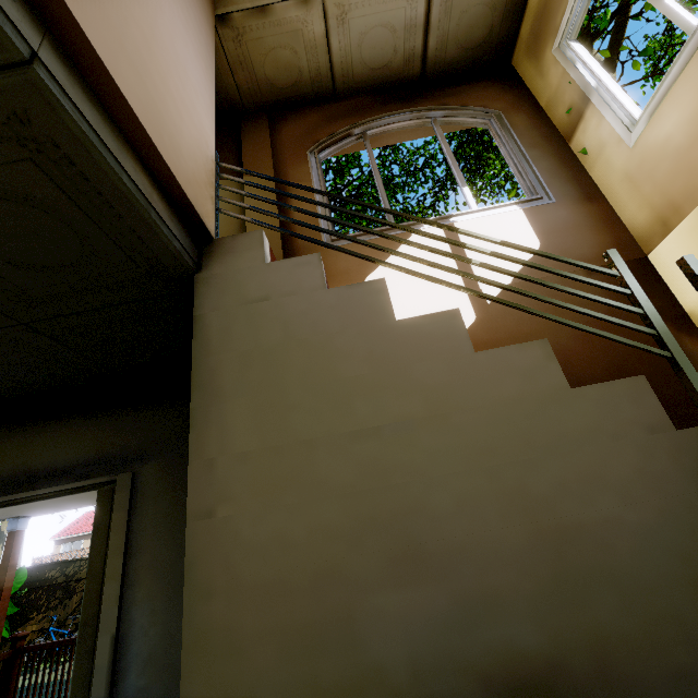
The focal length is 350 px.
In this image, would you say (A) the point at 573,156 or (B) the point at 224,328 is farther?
(A) the point at 573,156

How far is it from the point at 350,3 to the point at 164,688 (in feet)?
17.2

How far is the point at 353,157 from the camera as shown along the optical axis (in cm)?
1138

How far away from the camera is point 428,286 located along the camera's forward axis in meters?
2.72

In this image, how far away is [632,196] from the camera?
267cm

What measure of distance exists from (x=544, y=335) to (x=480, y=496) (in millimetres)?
1698

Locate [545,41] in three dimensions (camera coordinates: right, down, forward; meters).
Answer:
(1.84, -2.87, 3.27)

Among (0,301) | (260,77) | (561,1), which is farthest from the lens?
(260,77)

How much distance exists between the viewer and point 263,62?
3.49m

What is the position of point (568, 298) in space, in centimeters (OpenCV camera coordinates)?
(161, -37, 256)

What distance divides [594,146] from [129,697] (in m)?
4.90

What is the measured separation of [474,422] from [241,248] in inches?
53.1

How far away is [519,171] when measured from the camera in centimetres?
320

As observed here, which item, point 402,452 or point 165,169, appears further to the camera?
point 165,169

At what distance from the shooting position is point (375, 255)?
290 cm

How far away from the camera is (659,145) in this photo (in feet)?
7.82

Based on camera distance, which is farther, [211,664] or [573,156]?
[573,156]

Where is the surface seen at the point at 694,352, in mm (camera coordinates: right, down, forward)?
(2270, 25, 2295)

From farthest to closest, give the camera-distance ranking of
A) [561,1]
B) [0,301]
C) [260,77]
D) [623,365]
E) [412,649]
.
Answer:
1. [260,77]
2. [561,1]
3. [623,365]
4. [0,301]
5. [412,649]

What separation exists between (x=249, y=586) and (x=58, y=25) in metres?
1.78

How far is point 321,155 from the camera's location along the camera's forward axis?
11.8 ft

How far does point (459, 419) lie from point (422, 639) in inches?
26.6

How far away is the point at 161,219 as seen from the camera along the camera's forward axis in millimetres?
1463
